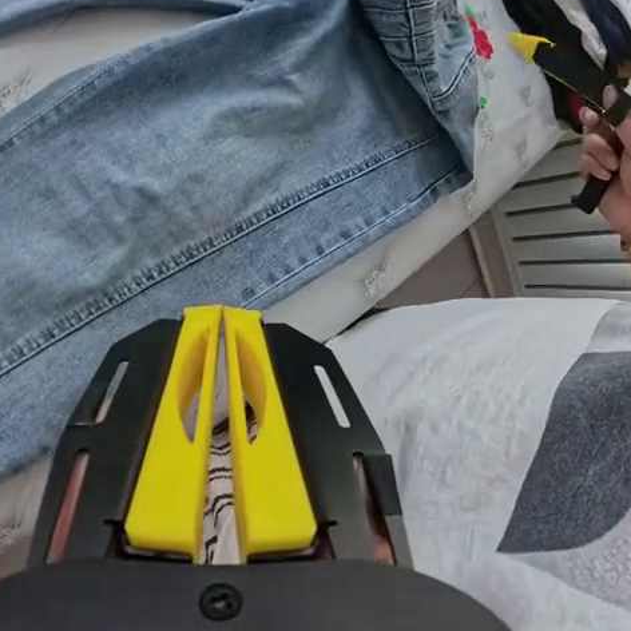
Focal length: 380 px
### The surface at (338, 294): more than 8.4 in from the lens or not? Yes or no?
Yes.

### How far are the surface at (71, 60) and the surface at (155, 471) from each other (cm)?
34.8 cm.

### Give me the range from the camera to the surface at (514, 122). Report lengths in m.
0.588 m.

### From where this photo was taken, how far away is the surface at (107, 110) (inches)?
9.8 in.

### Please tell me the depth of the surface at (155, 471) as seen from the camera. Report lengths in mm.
66 mm.

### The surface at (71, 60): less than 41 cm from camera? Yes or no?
Yes.

